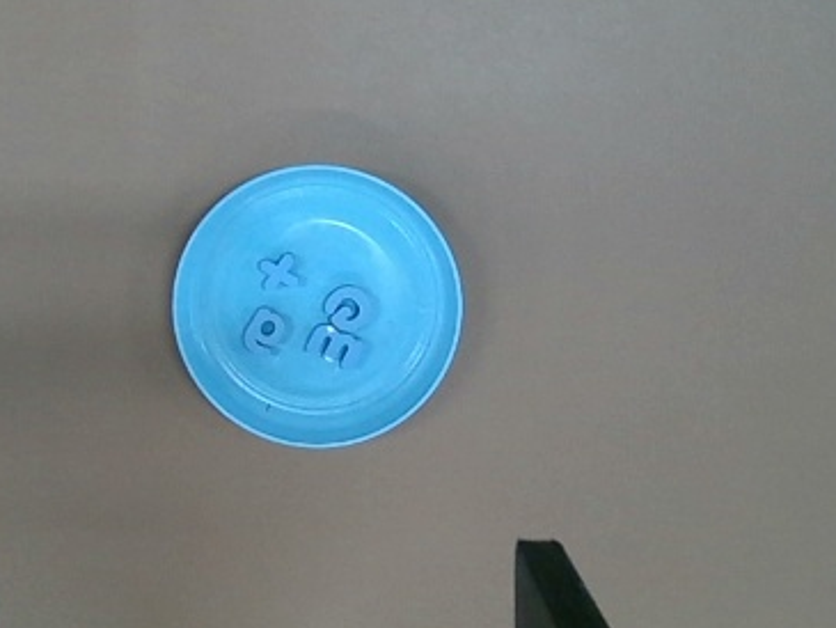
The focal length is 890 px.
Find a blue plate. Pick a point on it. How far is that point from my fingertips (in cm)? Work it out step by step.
Where the fingertips would meet: pixel (253, 558), depth ≈ 16.4 cm
Blue plate: pixel (319, 301), depth ≈ 62.5 cm
Ahead = object depth - fingertip depth = 62.5 - 16.4 = 46.1 cm
Right of the fingertips ≈ 1.6 cm
Down from the fingertips ≈ -1.3 cm
Total distance = √(ahead² + right² + down²) = √(46.1² + 1.6² + (-1.3)²) = 46.1 cm
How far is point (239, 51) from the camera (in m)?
0.61
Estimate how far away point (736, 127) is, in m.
0.61
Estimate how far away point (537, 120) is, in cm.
60.9
